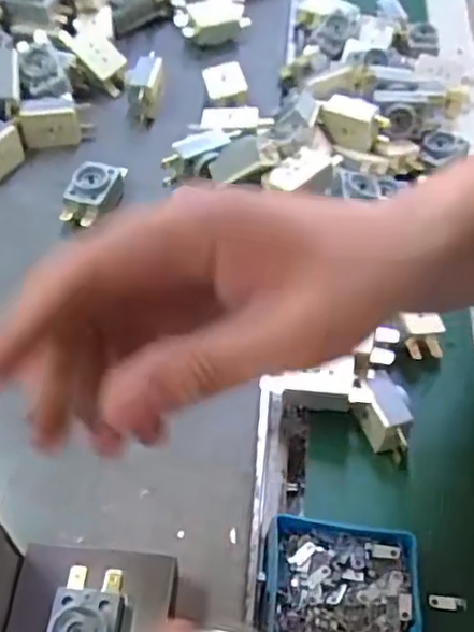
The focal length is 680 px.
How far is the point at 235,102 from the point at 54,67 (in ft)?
0.429

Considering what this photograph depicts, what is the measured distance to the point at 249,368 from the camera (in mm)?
195

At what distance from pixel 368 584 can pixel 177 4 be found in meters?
0.478

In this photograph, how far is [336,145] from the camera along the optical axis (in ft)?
1.694

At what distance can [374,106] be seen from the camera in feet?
1.656

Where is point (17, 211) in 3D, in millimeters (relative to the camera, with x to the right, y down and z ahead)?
(-149, -68, 459)

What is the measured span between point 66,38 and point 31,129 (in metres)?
0.094

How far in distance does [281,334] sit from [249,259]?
0.075 ft

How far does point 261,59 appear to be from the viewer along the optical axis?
580 mm

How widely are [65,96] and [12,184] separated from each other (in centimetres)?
7.5

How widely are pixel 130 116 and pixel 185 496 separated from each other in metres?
0.308

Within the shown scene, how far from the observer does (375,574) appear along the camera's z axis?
31.3 centimetres

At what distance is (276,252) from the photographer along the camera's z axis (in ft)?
0.649

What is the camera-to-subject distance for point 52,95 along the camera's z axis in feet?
1.616

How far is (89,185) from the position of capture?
442mm

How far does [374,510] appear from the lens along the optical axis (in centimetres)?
38.6

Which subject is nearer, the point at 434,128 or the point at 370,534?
the point at 370,534

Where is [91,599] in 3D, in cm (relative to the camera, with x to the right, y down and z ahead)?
(-5.9, 11.4, 25.6)

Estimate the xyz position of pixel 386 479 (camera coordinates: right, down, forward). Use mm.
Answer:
(85, 96, 388)
